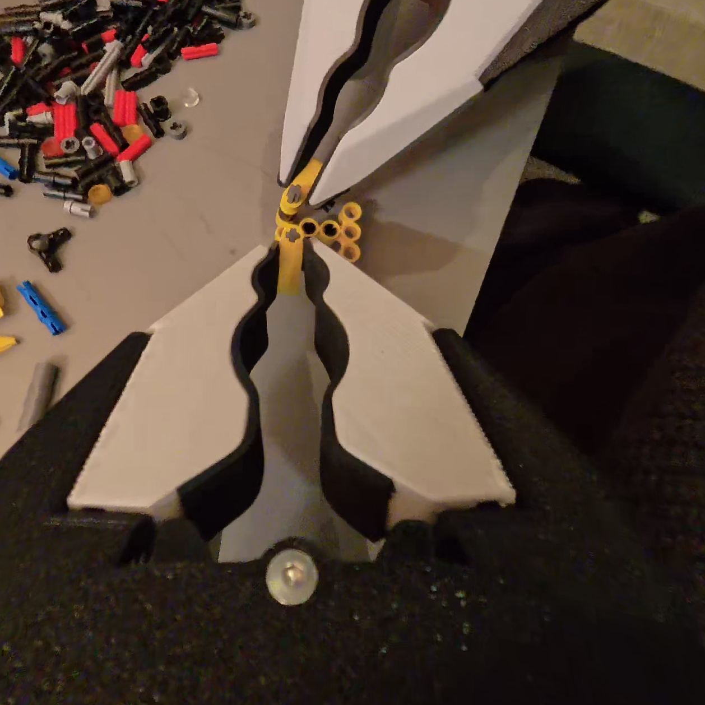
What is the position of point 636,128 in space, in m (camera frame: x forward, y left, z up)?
(0.294, -0.177, 0.148)

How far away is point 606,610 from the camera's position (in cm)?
6.2

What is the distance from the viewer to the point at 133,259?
0.534ft

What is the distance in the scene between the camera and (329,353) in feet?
0.359

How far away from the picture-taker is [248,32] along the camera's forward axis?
0.609ft

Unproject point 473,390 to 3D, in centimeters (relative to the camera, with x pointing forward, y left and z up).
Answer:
(8.7, -2.1, -0.5)

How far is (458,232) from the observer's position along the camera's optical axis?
192 mm

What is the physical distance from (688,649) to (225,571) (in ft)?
0.170

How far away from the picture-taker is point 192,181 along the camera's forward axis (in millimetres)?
172

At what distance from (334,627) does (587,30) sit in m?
1.503

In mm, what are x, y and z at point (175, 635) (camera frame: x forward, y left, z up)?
(50, 19, -29)

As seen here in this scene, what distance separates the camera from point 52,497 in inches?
2.46

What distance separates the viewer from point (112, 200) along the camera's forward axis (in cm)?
16.4

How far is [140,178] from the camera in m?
0.167
